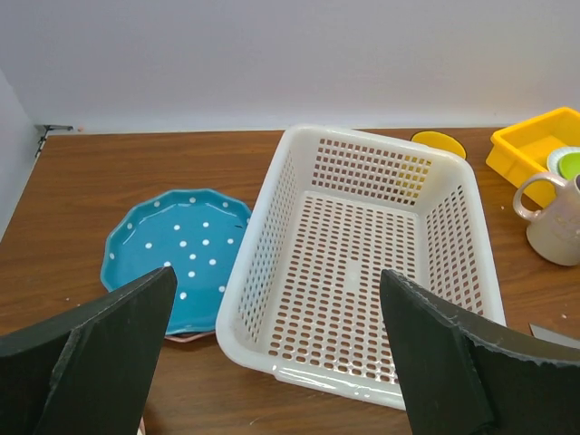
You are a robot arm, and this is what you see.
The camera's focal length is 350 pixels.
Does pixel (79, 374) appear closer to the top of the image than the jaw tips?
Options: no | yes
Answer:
no
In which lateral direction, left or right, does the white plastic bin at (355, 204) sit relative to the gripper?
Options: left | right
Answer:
right
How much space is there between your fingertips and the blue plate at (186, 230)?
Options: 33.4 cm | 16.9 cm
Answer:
33.4 cm
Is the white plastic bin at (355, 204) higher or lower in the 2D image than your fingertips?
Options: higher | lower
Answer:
higher
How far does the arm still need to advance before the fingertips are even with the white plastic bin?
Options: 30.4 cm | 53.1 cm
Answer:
30.4 cm
